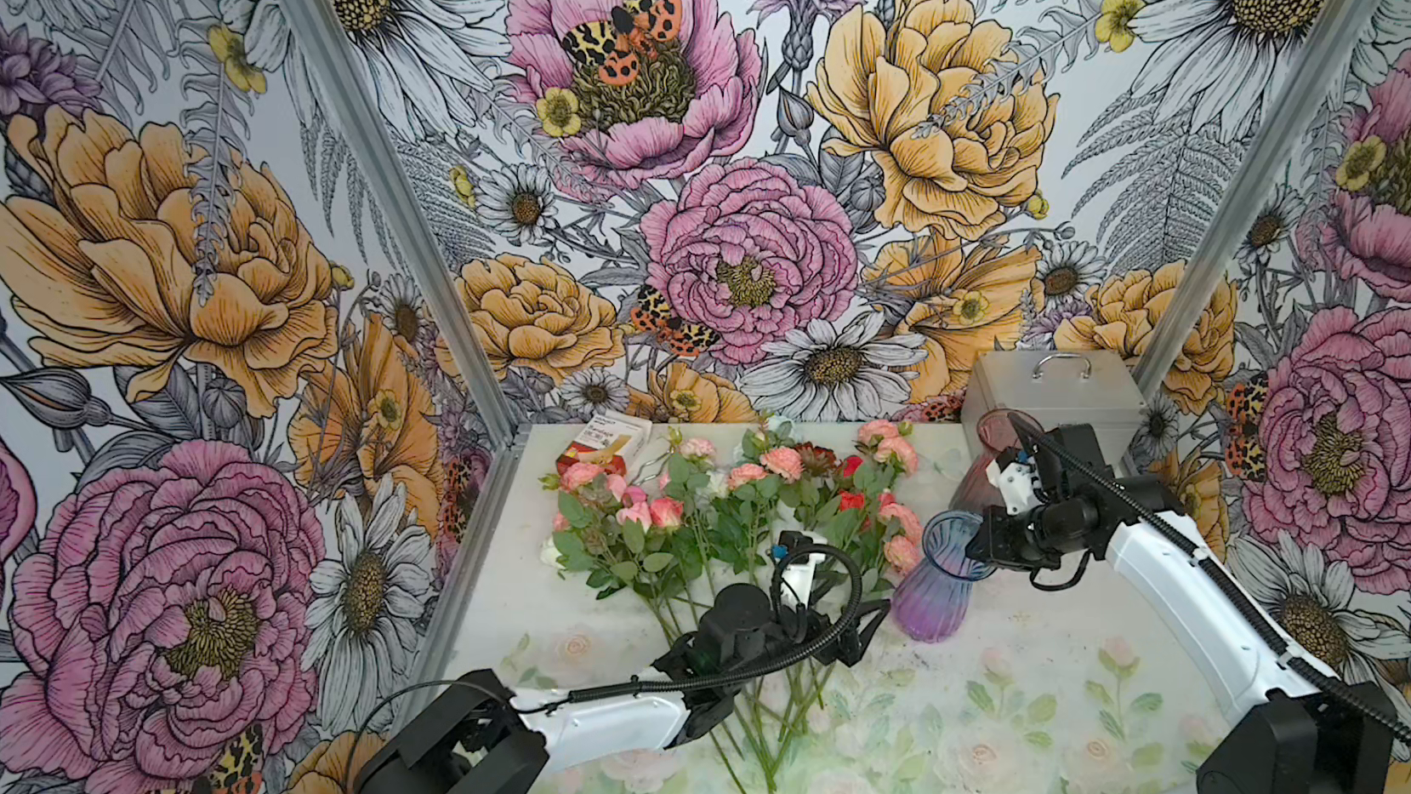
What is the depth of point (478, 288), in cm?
104.5
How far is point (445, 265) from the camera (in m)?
1.011
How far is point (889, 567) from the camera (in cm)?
101.0
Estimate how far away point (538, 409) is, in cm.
125.3
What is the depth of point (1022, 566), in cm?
74.6
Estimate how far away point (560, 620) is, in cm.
97.3
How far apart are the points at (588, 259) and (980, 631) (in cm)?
82.9
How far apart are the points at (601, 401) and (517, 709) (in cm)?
83.8
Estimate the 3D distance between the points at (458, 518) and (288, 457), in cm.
39.3
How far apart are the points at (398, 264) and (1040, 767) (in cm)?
113.8
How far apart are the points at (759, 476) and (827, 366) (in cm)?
25.8
